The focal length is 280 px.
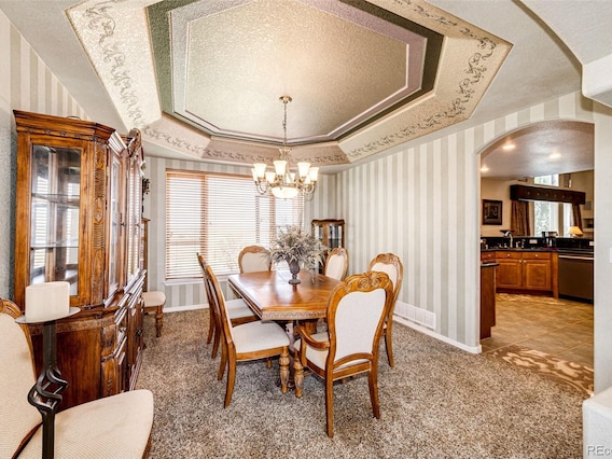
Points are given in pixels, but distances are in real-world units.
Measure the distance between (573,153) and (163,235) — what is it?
6.94 m

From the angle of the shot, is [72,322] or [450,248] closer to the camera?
[72,322]

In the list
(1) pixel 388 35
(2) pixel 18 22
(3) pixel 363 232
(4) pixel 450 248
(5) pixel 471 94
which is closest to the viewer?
(2) pixel 18 22

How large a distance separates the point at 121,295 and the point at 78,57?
5.14 feet

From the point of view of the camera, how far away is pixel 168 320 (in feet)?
13.4

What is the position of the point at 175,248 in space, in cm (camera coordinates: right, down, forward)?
(-213, 31, 466)

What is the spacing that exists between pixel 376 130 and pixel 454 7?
231 centimetres

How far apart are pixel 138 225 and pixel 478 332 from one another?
12.2 feet

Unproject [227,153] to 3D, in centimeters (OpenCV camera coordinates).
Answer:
(-124, -121, 453)

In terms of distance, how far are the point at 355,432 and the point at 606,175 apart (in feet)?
8.52

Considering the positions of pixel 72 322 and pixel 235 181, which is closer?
pixel 72 322

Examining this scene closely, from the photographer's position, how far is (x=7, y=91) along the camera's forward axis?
1.53 meters

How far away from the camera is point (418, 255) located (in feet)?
12.4

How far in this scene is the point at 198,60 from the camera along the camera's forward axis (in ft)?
7.62

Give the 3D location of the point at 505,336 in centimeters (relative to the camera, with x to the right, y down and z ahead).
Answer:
(249, 133, 347)

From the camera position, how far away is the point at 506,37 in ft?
5.60

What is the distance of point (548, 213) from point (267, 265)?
8.93 meters

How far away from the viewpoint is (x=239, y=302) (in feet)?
10.8

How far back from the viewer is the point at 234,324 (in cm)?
293

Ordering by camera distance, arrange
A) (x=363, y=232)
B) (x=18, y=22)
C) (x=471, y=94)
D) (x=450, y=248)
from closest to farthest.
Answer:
(x=18, y=22) < (x=471, y=94) < (x=450, y=248) < (x=363, y=232)

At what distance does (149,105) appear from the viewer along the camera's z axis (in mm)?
2873

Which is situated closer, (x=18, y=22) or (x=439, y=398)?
(x=18, y=22)

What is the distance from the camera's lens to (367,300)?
5.94ft
